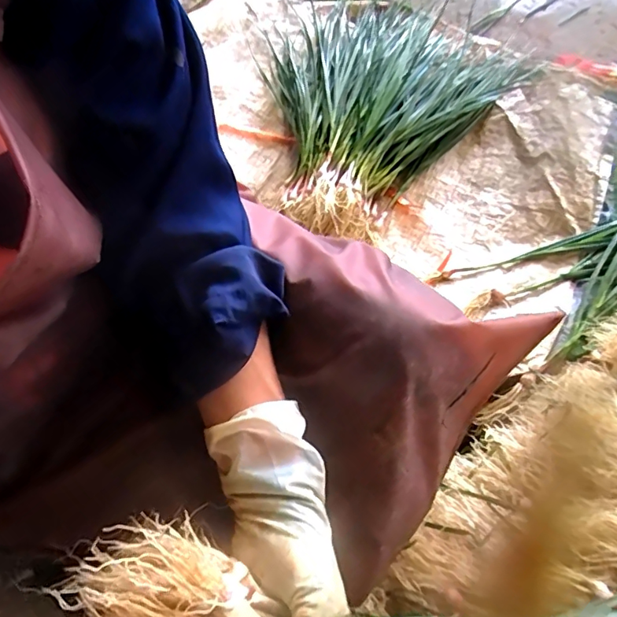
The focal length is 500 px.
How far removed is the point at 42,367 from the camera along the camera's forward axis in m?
0.342

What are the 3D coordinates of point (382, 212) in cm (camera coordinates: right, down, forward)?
(12.6, -16.3, 84.6)

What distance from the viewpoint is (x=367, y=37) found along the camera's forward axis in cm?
92.0

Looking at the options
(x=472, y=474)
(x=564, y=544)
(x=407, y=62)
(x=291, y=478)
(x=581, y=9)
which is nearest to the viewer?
(x=291, y=478)

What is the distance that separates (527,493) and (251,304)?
1.291 ft

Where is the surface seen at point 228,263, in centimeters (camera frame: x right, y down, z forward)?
(-5.2, -2.9, 31.8)

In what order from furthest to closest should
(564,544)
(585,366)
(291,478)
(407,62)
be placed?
1. (407,62)
2. (585,366)
3. (564,544)
4. (291,478)

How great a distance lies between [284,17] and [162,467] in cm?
92.0

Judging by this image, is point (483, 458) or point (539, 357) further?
point (539, 357)

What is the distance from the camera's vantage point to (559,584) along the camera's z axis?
397 mm

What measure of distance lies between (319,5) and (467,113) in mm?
370

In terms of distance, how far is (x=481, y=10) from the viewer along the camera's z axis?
3.350 feet

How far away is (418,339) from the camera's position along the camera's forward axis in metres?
0.321

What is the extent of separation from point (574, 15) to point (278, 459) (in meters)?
1.206

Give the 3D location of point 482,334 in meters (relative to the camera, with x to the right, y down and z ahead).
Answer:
(0.114, 0.017, 0.330)

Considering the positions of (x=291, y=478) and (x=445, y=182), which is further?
(x=445, y=182)

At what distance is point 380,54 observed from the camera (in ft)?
2.831

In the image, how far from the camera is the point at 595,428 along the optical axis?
0.490 metres

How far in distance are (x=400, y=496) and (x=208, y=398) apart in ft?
0.471

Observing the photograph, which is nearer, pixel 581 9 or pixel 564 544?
pixel 564 544

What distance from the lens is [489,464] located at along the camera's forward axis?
0.567m

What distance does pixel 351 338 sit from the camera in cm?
32.9

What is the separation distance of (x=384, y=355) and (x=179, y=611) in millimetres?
183
